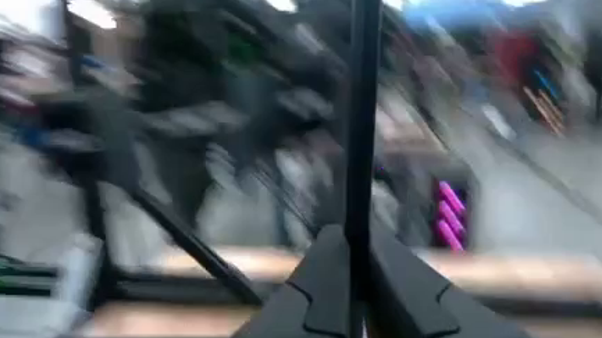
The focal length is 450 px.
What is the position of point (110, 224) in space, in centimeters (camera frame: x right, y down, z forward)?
(-27.3, 8.0, 65.5)

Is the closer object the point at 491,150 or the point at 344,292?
the point at 344,292

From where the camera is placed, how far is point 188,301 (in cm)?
65.6

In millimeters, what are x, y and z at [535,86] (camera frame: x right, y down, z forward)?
(2258, -788, 4242)

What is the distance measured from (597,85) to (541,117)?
588 millimetres

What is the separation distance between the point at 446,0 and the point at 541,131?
5.225 ft

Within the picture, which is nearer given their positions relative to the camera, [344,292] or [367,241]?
[344,292]

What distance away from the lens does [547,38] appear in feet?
13.53

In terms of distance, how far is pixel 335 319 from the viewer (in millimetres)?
63

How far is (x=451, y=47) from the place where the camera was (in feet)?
13.67

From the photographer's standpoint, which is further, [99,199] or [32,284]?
[32,284]

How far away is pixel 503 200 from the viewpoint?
3467mm

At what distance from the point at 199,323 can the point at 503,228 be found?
9.239 feet

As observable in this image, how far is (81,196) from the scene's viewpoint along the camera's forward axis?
0.64 meters

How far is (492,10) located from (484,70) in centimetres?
53.8

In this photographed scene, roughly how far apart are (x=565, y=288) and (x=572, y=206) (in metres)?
3.11

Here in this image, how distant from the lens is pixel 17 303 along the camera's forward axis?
0.69 meters

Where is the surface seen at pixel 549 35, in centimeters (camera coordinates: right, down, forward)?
(232.5, -124.7, 411.4)

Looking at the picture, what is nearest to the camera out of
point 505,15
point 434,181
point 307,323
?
point 307,323

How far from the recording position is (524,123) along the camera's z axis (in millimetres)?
4338

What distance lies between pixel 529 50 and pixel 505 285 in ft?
13.69

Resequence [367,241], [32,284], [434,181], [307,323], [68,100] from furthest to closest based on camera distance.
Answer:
[434,181], [32,284], [68,100], [367,241], [307,323]

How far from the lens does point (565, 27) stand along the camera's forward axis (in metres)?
4.09
